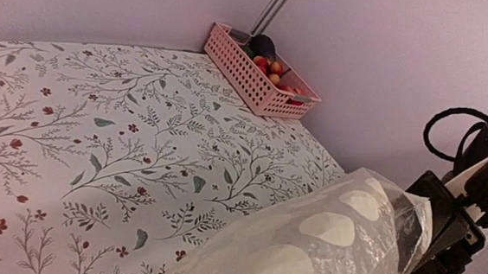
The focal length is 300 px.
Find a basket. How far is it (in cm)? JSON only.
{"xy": [271, 102], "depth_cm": 64.3}
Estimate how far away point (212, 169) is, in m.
0.441
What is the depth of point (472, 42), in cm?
56.8
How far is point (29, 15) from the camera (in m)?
0.344
